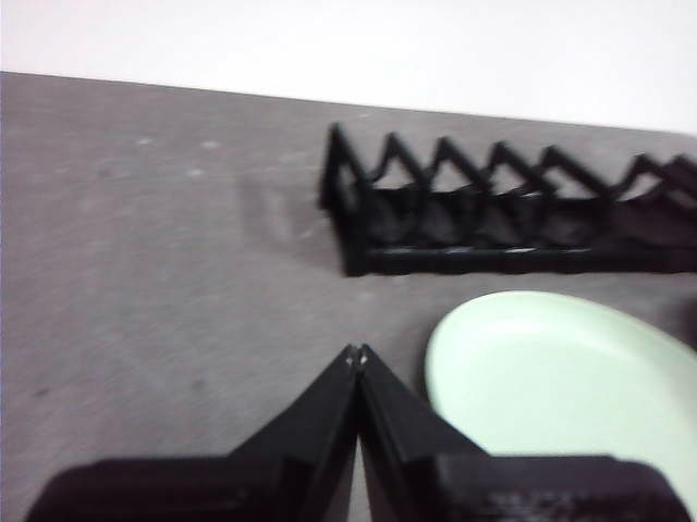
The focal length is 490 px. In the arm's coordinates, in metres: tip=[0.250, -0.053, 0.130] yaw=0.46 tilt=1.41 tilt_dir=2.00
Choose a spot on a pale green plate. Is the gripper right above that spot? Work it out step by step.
Pale green plate: at (536, 372)
Spot straight below the gripper: below the image
Error right in the image: about 0.136 m
Error up in the image: about 0.137 m
Image right, in the arm's axes = (cos(yaw), sin(yaw)) = (cos(0.46), sin(0.46)) = (0.896, 0.444)
Image up, in the arm's axes = (-sin(yaw), cos(yaw)) = (-0.444, 0.896)
Move = error right * image right + error up * image up = 0.136 * (0.896, 0.444) + 0.137 * (-0.444, 0.896) = (0.061, 0.183) m
Goal = tip + move = (0.250, -0.053) + (0.061, 0.183) = (0.311, 0.130) m
Distance to move = sqrt(0.061^2 + 0.183^2) = 0.193 m
Lined up (within 0.02 m)? 0.193 >= 0.02, so no
